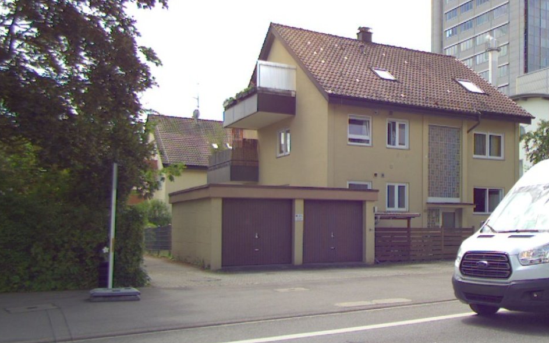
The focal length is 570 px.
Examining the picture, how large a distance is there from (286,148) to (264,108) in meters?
2.16

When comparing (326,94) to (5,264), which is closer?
(5,264)

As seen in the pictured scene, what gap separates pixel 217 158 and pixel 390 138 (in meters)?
11.1

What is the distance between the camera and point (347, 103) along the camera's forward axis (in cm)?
2450

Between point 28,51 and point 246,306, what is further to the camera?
point 28,51

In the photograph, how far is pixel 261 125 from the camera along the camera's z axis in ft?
101

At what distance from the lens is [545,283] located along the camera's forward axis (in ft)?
25.4

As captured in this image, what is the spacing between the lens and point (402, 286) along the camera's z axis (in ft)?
41.2

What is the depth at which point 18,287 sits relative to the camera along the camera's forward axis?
12.3 m

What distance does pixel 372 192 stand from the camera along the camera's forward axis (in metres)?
20.4

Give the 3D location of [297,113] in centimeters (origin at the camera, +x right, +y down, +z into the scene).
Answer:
(112, -253, 2643)

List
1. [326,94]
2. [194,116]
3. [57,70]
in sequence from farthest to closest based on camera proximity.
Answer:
[194,116] → [326,94] → [57,70]

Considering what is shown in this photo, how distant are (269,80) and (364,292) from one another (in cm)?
1641

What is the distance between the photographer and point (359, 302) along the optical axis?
34.3 ft

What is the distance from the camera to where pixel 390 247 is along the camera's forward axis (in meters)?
21.4

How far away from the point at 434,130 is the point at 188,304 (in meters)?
18.4

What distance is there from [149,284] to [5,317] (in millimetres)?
4150

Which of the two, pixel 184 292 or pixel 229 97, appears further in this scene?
pixel 229 97

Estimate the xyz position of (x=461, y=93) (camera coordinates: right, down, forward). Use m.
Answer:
(9.26, -3.73, 27.60)

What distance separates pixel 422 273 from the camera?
14944 mm

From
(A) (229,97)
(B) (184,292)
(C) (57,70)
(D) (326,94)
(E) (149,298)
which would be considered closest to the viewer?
(E) (149,298)

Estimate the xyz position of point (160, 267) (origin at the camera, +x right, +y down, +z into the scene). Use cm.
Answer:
(-352, 292, 1873)

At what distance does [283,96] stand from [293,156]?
269cm
